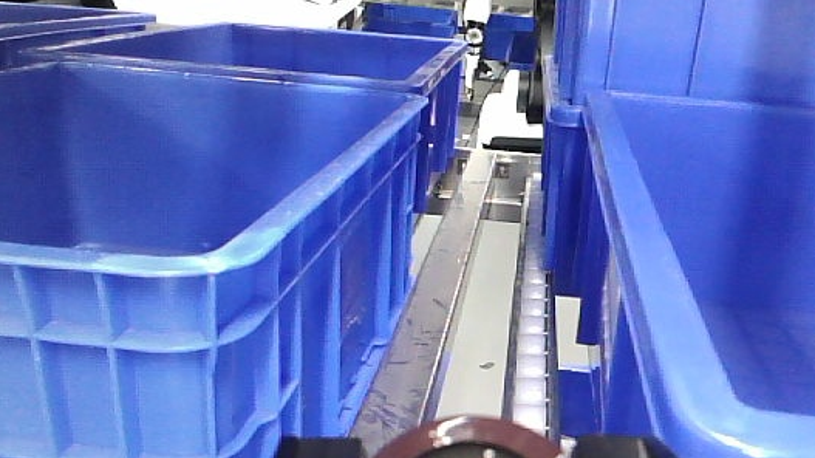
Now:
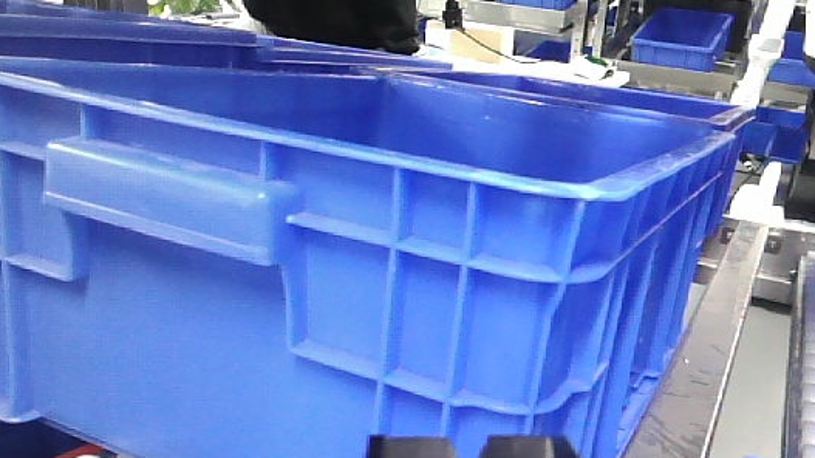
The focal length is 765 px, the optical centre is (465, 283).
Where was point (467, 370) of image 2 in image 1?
[142, 436]
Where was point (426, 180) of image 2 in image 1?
[51, 270]
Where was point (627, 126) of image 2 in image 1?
[328, 97]
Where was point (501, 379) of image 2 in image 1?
[178, 438]
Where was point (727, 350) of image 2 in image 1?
[448, 302]
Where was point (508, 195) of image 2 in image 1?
[135, 279]
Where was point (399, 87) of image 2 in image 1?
[80, 72]
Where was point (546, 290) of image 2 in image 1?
[200, 354]
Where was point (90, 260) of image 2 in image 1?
out of view
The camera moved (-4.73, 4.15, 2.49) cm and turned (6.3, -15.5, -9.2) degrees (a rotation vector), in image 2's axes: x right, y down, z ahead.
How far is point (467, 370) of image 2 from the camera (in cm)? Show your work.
Same point in image 1: (142, 436)
Lens distortion: small
Without the rotation = (142, 436) rotated by (-6.3, 15.5, 9.2) degrees = (335, 475)
Shift in x = 335 - 467 = -132 px
Pixels from centre = 335 - 465 = -130 px
Depth = (focal length * move right - pixels from centre * move ahead) / shift = (765 * (-4.73) - (-130) * 2.49) / (-132) = (-3618.45 - (-323.7)) / (-132) = -3294.75 / (-132) = 25.0 cm
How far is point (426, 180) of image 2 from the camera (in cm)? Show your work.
Same point in image 1: (51, 270)
Lens distortion: small
Without the rotation = (51, 270) rotated by (-6.3, 15.5, 9.2) degrees = (289, 307)
Shift in x = 289 - 426 = -137 px
Pixels from centre = 289 - 465 = -176 px
Depth = (focal length * move right - pixels from centre * move ahead) / shift = (765 * (-4.73) - (-176) * 2.49) / (-137) = (-3618.45 - (-438.24)) / (-137) = -3180.21 / (-137) = 23.2 cm
